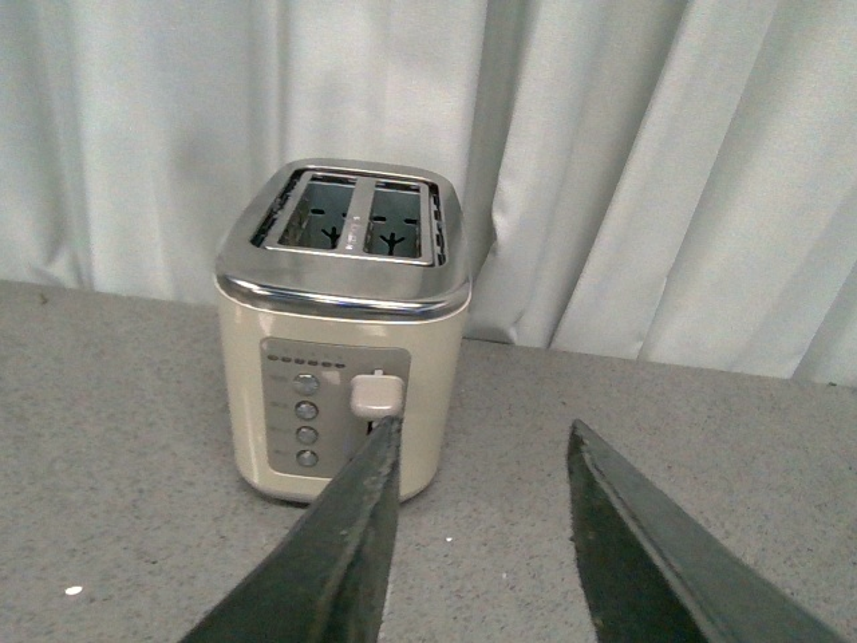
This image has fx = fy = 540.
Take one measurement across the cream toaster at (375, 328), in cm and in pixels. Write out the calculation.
Physical size ≈ 14.1 cm
Edge pixels: (221, 333), (462, 326)
Size in pixels = √((462 - 221)² + (333 - 326)²) = 241 px
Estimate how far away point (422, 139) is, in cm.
49.4
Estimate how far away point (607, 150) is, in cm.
49.6
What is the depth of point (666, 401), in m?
0.549
